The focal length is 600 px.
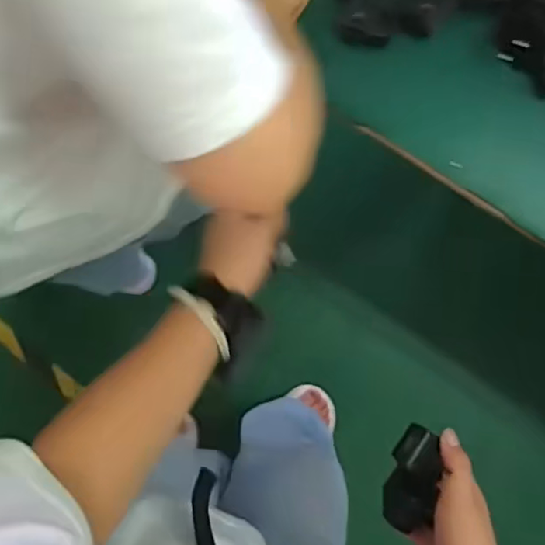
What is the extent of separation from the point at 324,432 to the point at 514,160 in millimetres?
682

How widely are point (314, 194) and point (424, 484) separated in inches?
38.43

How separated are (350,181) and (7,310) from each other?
857mm

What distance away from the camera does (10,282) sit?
56.5 cm

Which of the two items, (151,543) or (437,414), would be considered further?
(437,414)

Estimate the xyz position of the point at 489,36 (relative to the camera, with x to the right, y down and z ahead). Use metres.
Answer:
(0.204, -0.223, 0.573)

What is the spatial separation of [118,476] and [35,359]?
3.529 feet

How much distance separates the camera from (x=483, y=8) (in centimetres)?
55.8

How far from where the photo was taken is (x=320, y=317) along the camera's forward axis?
4.980 feet

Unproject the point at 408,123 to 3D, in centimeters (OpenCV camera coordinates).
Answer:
(19.9, -21.9, 88.8)

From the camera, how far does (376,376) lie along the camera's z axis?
5.029 ft

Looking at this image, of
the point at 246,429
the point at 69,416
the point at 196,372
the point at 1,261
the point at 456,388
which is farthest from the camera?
the point at 456,388

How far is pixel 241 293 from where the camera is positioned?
50.4 centimetres

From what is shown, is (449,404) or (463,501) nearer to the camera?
(463,501)

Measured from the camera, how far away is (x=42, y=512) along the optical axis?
314 mm

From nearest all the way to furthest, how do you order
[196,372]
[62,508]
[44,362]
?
1. [62,508]
2. [196,372]
3. [44,362]

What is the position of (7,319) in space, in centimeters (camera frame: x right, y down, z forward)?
(-61.3, 10.9, 134.9)

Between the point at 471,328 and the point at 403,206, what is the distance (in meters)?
0.340

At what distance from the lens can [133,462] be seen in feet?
1.367

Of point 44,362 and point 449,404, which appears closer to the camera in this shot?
point 44,362

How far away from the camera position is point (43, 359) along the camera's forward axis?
1.385m

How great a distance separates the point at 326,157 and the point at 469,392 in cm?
68.7

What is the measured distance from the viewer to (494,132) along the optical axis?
80.4 centimetres
